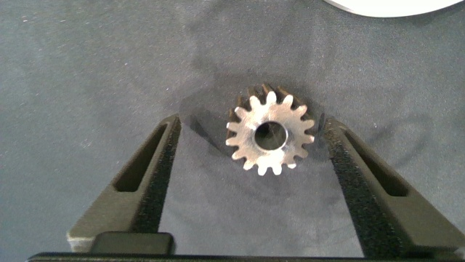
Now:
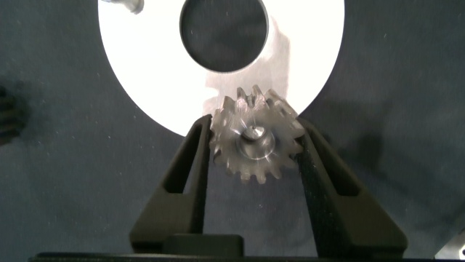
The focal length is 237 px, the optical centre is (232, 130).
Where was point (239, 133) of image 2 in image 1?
moved
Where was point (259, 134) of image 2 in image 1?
moved
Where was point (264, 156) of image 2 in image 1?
moved
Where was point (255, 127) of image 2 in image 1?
moved
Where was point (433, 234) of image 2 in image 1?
out of view
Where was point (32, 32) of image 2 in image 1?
out of view
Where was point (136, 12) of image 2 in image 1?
out of view
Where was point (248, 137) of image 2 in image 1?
moved
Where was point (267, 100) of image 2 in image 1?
moved
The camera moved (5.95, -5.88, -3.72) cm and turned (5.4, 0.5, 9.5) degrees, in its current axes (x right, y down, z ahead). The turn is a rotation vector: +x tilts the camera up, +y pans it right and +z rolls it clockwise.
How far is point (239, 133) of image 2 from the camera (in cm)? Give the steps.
Match in image 1: it moved, so can't triangulate
Depth by eye ≈ 10.3 cm
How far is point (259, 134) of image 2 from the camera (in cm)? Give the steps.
Match in image 1: it moved, so can't triangulate
Depth by eye ≈ 10.8 cm
